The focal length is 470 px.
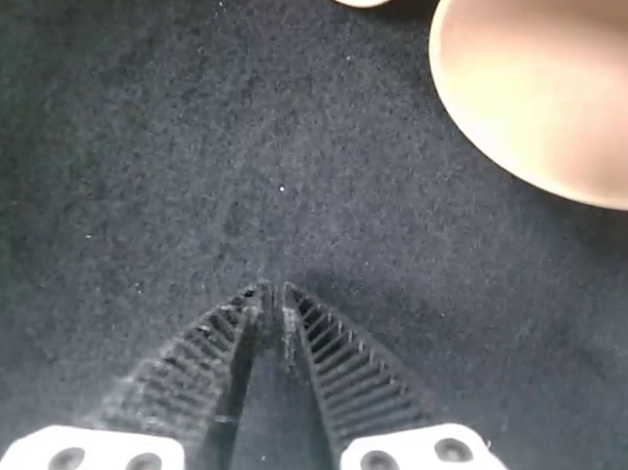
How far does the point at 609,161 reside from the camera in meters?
0.127

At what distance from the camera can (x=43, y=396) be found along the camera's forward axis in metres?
0.132

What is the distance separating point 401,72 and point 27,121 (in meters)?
0.110

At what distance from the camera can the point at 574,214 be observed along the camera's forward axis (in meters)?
0.146

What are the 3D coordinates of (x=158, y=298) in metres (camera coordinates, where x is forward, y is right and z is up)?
(0.132, -0.043, -0.018)

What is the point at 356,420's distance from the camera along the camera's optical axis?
0.083 m

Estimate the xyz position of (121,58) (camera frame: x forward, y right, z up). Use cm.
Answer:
(13.4, -5.5, 5.1)

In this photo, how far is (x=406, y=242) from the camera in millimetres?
137

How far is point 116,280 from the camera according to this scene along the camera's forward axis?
0.131m

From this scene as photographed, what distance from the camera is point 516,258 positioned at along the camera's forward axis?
0.139 metres

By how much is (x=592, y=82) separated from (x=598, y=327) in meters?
0.072

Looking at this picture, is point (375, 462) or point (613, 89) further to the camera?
point (613, 89)

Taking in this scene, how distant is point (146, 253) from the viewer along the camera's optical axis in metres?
0.131

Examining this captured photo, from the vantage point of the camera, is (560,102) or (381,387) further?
(560,102)

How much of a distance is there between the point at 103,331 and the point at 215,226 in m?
0.042

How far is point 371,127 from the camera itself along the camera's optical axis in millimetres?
138

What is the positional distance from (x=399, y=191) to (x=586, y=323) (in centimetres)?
7.0

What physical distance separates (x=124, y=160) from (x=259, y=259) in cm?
4.7

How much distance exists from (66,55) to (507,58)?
0.404 ft

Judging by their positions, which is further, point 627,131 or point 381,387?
point 627,131

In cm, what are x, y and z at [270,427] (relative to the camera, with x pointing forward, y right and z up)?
(13.0, -1.2, -5.3)
